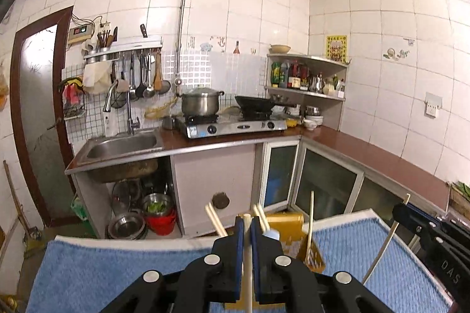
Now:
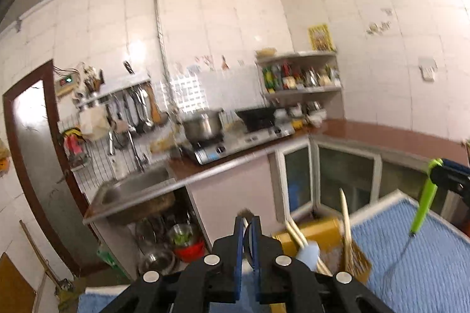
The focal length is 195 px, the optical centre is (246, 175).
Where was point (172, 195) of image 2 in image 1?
[156, 163]
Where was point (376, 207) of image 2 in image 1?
[345, 218]
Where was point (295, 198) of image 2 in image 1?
[272, 193]
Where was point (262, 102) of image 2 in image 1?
[263, 94]
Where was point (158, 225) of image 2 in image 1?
[135, 188]
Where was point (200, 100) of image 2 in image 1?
[203, 78]
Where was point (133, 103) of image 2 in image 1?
[139, 66]
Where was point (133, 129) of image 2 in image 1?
[133, 91]
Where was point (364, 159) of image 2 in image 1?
[347, 172]
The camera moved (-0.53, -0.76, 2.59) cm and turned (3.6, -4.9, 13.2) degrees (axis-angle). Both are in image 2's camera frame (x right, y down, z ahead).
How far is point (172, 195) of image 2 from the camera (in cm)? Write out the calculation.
Same point in image 1: (156, 163)
Lens distortion: too large to triangulate
Estimated depth ≈ 107.9 cm
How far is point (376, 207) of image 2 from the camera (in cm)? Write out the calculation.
Same point in image 1: (345, 218)
Lens distortion: too large to triangulate
Estimated depth ≈ 49.3 cm
